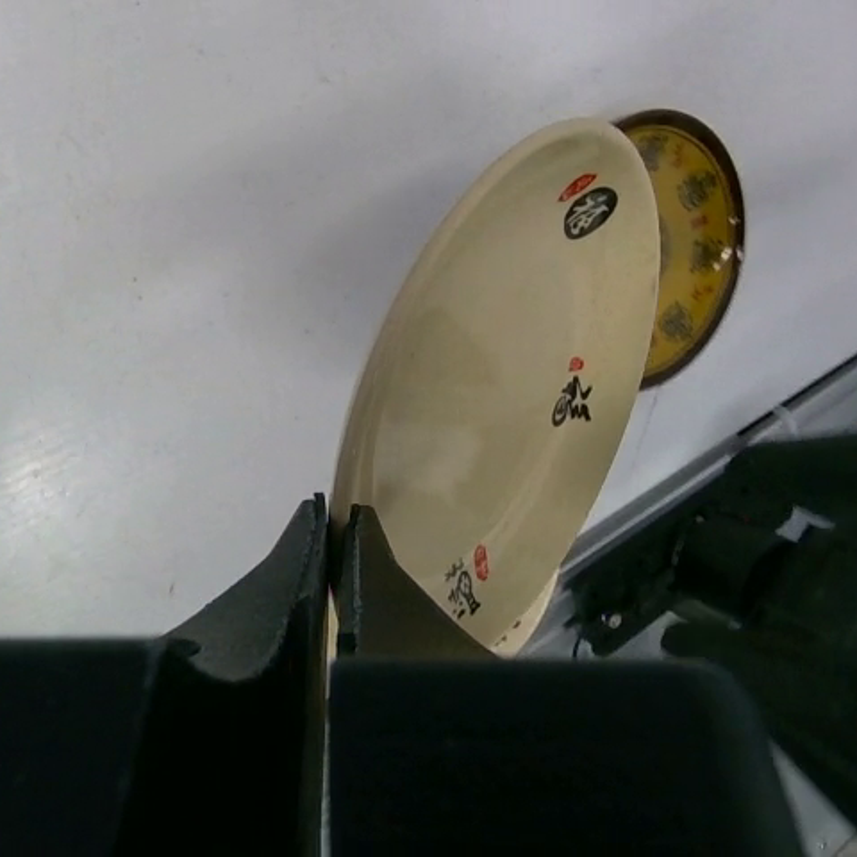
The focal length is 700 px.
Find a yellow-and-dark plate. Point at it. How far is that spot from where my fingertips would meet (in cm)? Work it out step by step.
Where the fingertips would meet: pixel (342, 516), depth ≈ 14.9 cm
Yellow-and-dark plate: pixel (691, 170), depth ≈ 39.3 cm
Forward = object depth - fingertip depth = 39.3 - 14.9 = 24.4 cm
Right of the fingertips ≈ 18.8 cm
Down from the fingertips ≈ -16.6 cm
Distance = √(forward² + right² + down²) = √(24.4² + 18.8² + (-16.6)²) = 35.0 cm
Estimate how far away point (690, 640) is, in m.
0.190
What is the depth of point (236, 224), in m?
0.299
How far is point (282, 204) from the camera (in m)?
0.304
